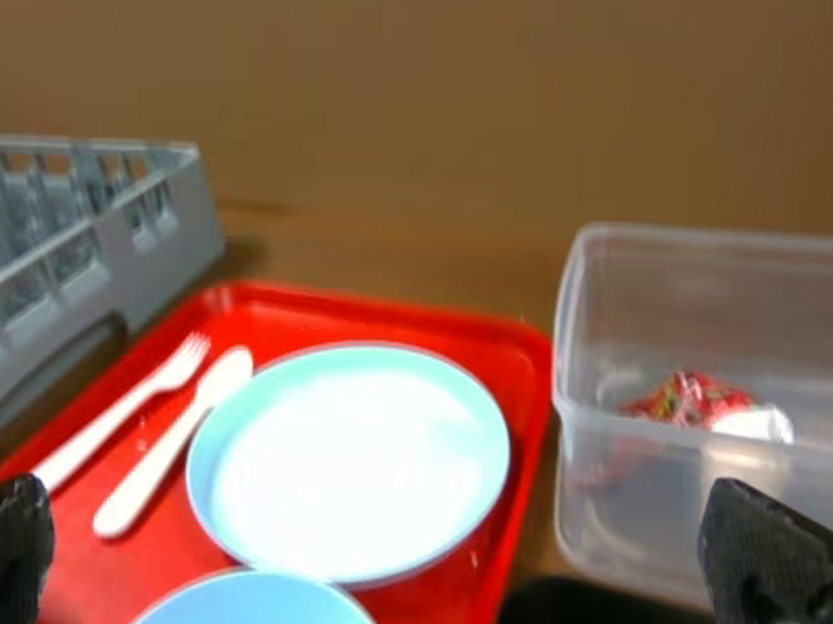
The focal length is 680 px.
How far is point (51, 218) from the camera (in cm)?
68.0
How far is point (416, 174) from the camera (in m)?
0.664
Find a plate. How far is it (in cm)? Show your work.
Pixel: (347, 460)
Endpoints: (200, 429), (499, 492)
Size in the image = √((499 − 200)² + (492 − 429)²) = 306 px
Real size ≈ 18.0 cm
Depth = focal length × real size ÷ size in the image = 680 × 18.0 ÷ 306 = 40.0 cm
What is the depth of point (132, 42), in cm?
70.5
